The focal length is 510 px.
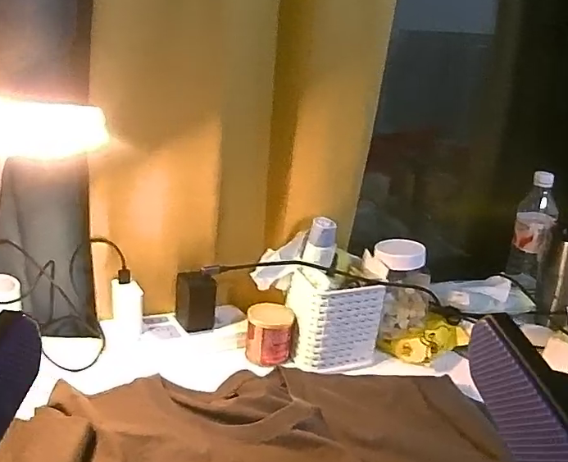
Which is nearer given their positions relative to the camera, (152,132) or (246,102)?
(152,132)

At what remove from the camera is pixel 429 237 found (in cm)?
101.8

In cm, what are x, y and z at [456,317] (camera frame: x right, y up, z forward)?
(22.5, -11.6, 62.9)

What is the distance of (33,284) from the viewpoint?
54.7 cm

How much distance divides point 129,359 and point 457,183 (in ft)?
2.583

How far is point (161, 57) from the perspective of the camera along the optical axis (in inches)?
18.76

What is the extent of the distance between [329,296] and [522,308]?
324 millimetres

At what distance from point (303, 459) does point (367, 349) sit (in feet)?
0.635

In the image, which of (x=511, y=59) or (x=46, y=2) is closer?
(x=46, y=2)

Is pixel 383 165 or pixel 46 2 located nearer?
pixel 46 2

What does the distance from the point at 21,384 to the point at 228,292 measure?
21.86 inches

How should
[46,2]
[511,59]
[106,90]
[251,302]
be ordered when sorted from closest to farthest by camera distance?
[46,2], [106,90], [251,302], [511,59]

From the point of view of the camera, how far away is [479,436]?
1.509 feet

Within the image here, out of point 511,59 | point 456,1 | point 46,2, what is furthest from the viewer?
point 511,59

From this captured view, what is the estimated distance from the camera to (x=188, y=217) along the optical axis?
1.864 feet

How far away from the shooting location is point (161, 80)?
0.487 m

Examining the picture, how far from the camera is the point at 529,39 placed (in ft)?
3.255

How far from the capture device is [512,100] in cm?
104.0

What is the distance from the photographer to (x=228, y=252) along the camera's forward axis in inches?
24.74

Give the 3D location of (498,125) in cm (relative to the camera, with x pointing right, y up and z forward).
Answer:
(49.5, 23.1, 106.2)

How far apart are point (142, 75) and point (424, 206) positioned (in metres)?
0.708

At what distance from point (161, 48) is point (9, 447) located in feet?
1.353

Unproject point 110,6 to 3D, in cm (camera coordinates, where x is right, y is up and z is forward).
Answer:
(-17.2, 22.0, 44.1)
